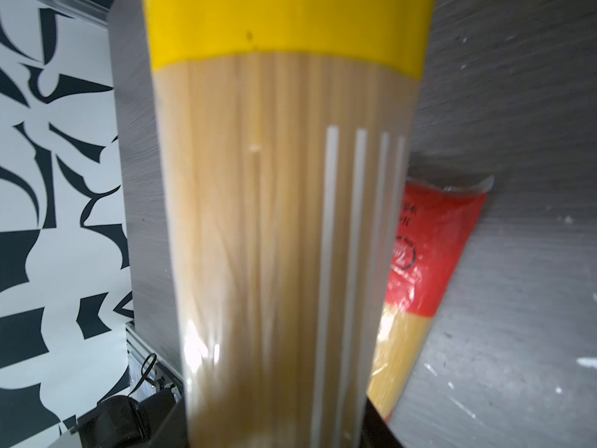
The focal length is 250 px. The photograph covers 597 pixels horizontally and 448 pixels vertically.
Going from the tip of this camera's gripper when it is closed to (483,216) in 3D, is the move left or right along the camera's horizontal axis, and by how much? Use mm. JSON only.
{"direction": "right", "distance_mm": 121}

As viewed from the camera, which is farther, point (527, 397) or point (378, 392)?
point (378, 392)

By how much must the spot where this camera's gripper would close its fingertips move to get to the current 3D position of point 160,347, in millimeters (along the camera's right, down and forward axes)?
(-280, 191, 406)

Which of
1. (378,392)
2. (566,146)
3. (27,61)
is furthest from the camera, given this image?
(27,61)

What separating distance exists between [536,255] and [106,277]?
787 millimetres

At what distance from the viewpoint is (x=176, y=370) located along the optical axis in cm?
45.8

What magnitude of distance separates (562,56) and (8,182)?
31.58 inches

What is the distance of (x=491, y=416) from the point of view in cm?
16.8

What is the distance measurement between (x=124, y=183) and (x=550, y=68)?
68.5cm

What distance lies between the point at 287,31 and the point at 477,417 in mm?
228

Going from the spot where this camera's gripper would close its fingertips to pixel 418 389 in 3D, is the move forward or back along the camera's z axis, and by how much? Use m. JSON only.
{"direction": "forward", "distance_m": 0.101}

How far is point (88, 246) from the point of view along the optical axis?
0.576 meters

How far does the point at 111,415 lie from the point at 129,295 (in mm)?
364

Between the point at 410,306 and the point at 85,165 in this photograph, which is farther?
the point at 85,165

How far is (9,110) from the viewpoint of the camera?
1.521 ft

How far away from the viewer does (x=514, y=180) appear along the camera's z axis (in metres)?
0.154

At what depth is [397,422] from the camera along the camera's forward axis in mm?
205

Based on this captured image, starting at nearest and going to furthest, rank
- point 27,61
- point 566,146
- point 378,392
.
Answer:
1. point 566,146
2. point 378,392
3. point 27,61

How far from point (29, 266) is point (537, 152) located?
2.638 feet

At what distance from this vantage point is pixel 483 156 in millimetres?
162

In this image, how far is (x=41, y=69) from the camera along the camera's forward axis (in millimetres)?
501

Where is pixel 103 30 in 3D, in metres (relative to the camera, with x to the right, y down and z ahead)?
(-0.493, -0.456, 0.590)

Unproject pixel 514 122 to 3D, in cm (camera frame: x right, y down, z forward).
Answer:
(11.8, -5.2, 15.2)

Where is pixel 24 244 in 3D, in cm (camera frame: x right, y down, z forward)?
(-59.3, 4.2, 48.5)

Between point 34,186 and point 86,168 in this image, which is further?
point 86,168

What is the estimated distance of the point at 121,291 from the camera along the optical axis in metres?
0.636

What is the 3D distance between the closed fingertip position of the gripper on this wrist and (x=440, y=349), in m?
0.144
